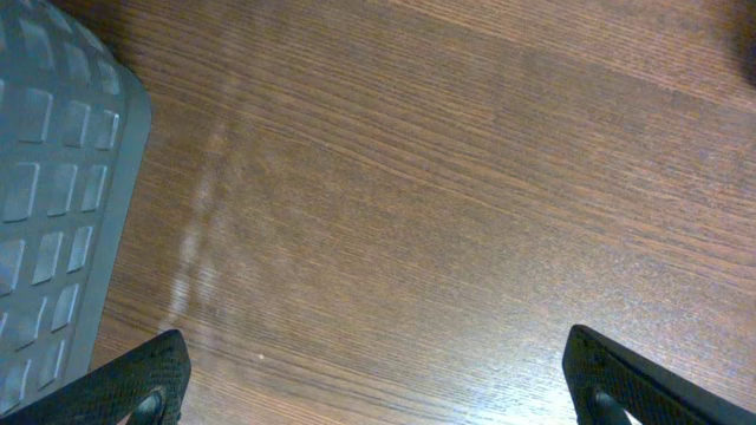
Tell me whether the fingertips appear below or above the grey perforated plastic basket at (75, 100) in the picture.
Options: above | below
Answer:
below
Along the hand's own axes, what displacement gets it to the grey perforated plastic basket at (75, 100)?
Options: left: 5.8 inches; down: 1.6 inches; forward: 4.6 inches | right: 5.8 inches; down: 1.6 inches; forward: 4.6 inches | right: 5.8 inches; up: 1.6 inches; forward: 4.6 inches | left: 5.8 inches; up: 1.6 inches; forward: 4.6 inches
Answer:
left: 5.8 inches; up: 1.6 inches; forward: 4.6 inches
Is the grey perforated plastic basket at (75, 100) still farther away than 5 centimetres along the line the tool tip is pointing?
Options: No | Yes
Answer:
Yes
